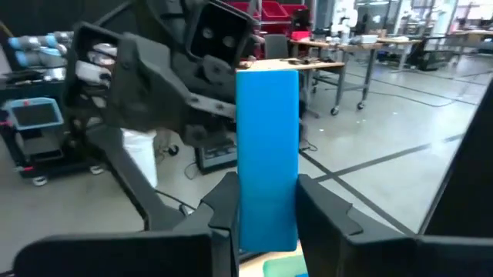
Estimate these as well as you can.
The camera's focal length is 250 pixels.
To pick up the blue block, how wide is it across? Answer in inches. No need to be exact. 1in
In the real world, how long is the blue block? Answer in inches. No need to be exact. 3in
